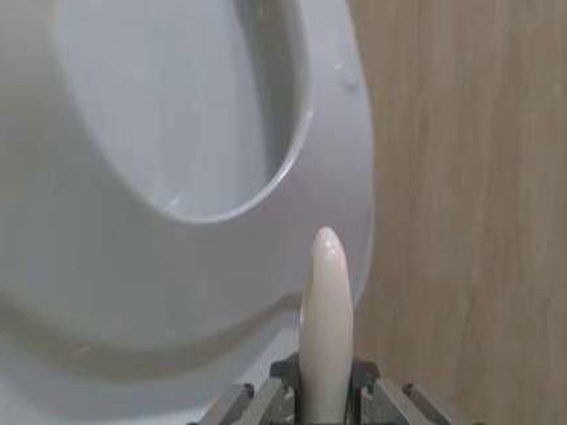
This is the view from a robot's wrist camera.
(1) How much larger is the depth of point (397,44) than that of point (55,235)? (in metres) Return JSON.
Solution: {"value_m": 0.54}
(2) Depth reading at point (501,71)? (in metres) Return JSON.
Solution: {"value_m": 0.61}
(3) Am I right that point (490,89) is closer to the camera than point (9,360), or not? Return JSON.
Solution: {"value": false}
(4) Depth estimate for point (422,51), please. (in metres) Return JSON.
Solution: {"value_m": 0.71}
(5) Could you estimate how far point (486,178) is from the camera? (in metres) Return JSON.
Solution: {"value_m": 0.60}
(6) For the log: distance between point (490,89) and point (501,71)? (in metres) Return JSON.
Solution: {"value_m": 0.02}
